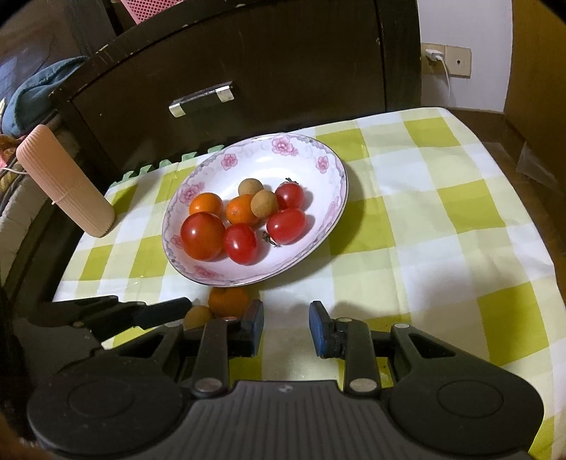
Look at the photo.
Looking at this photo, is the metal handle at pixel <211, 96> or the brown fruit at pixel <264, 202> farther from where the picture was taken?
The metal handle.

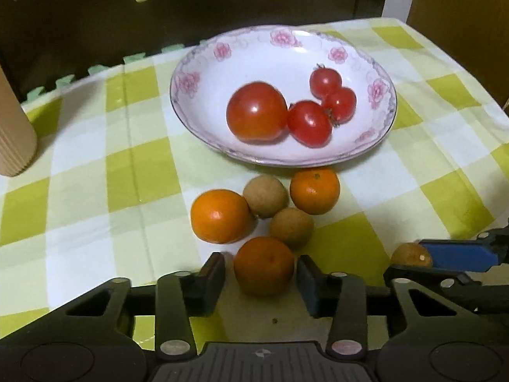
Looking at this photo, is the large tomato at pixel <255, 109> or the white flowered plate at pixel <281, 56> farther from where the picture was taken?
The white flowered plate.

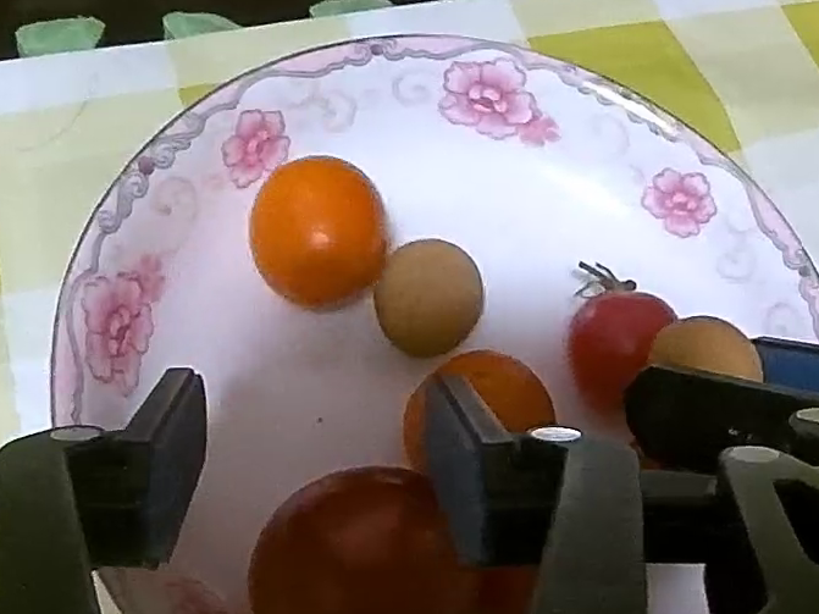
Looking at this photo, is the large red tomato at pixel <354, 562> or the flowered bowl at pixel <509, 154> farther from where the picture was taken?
The flowered bowl.

